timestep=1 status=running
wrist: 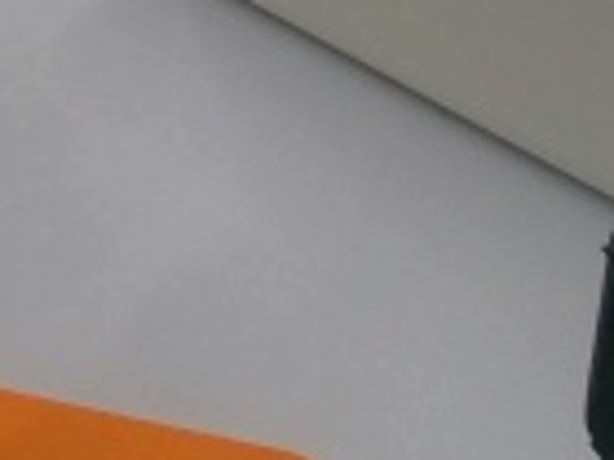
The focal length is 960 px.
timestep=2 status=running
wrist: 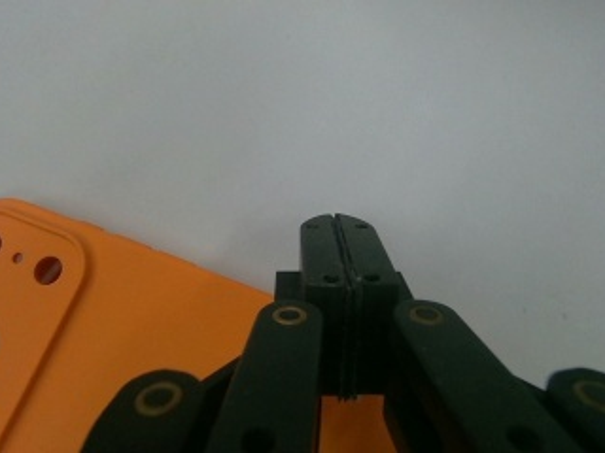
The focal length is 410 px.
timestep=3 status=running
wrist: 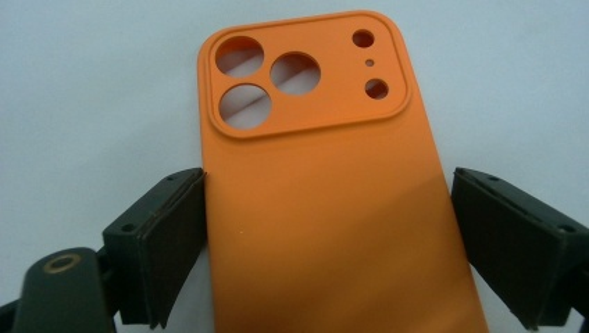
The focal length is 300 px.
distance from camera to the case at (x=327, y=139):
0.086 meters
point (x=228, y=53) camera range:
0.100 meters
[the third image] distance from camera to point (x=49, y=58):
0.121 meters
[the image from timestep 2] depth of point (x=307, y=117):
0.133 meters
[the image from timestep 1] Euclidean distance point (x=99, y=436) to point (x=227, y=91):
0.120 meters
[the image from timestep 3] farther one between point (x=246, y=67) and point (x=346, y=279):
Point (x=246, y=67)
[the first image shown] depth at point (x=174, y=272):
0.234 meters
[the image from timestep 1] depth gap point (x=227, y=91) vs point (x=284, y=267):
0.037 meters
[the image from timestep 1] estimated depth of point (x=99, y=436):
0.192 meters
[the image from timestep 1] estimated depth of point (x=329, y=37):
0.288 meters
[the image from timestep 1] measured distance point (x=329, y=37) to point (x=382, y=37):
0.019 meters
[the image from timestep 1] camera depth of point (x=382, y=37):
0.276 meters
